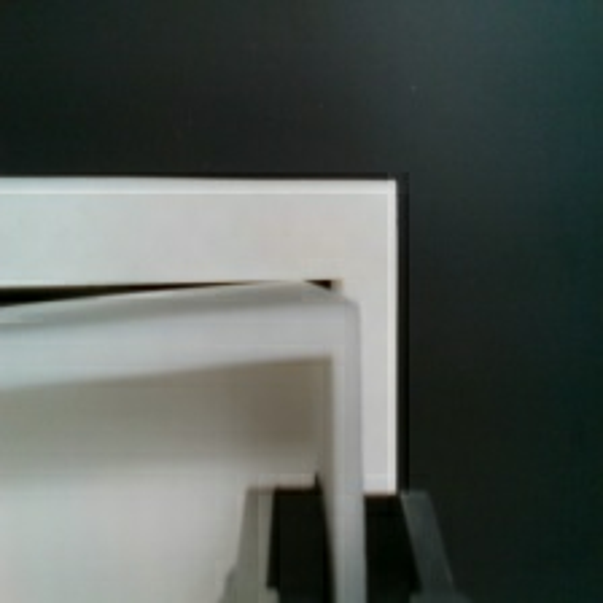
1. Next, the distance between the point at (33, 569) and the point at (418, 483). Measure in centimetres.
14.7 cm
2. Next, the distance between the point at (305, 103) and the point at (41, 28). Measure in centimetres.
10.4 cm
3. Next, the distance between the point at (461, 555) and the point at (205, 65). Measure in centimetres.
16.5 cm
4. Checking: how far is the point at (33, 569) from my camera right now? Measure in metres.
0.095 m
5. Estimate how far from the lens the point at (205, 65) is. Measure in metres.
0.172 m
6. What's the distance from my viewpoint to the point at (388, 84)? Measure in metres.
0.181 m
